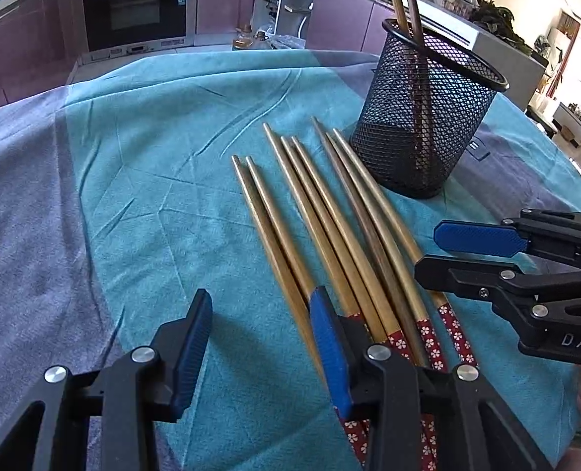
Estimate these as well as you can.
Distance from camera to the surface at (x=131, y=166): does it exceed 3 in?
Yes.
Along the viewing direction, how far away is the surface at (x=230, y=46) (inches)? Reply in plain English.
The depth of the surface at (x=230, y=46) is 75.4 in.
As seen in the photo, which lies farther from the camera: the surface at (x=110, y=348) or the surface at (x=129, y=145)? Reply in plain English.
Of the surface at (x=110, y=348) and the surface at (x=129, y=145), the one farther from the camera is the surface at (x=129, y=145).
